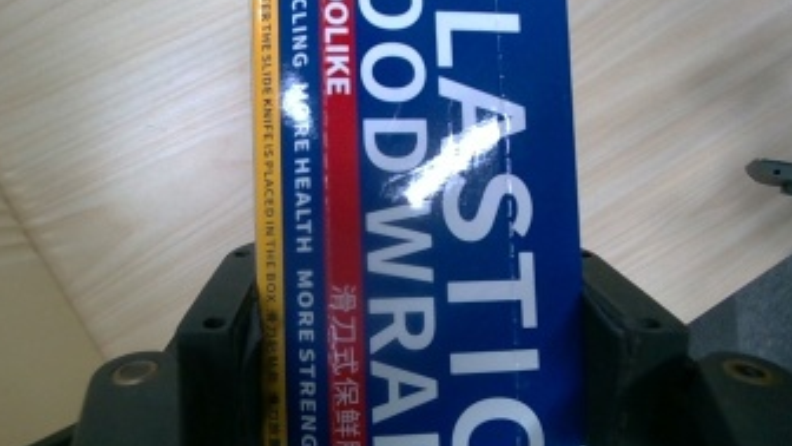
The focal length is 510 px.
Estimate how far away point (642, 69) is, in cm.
33.6
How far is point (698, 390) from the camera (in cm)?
6.4
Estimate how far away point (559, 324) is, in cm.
8.3
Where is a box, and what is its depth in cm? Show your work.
Pixel: (416, 192)
Edges: (259, 248), (579, 240)
Size in the image = sqrt((579 - 259)^2 + (248 - 240)^2) = 320 px
True size ≈ 5.3 cm
Distance = focal length * true size / size in the image = 510 * 5.3 / 320 = 8.4 cm
